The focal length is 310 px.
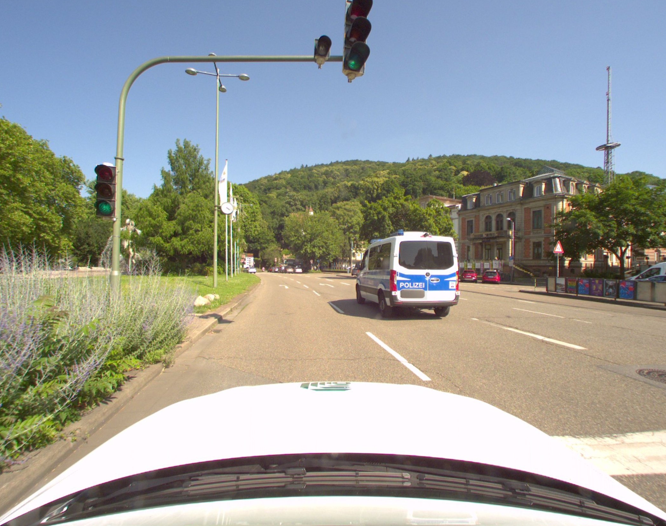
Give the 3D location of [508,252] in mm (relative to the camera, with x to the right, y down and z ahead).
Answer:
(23662, -1353, 42988)

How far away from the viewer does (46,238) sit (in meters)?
37.3

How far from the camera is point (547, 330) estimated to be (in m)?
7.44

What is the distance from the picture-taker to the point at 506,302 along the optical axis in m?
14.3

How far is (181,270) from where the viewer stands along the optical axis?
3649cm

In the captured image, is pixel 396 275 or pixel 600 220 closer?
pixel 396 275

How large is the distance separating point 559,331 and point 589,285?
42.4 ft

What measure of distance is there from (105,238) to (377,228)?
177ft

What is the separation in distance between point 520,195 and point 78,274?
49.8m

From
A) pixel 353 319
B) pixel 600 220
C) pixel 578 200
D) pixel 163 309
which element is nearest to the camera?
pixel 163 309

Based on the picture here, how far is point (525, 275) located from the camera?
4089 centimetres

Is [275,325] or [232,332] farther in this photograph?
[275,325]

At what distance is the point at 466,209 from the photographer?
170 feet

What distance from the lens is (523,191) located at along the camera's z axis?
43.9 m

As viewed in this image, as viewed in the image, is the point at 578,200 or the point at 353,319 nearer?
the point at 353,319

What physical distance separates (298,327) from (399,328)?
2424 mm

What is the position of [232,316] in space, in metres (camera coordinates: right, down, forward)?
(-3.10, 1.63, 9.37)

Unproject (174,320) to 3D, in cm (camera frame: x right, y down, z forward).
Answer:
(-266, 96, 509)

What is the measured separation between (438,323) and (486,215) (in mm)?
46364

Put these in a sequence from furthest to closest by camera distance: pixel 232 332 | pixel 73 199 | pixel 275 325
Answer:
pixel 73 199
pixel 275 325
pixel 232 332

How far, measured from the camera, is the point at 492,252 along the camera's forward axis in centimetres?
4729

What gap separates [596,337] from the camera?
6.77m

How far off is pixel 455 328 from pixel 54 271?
808cm
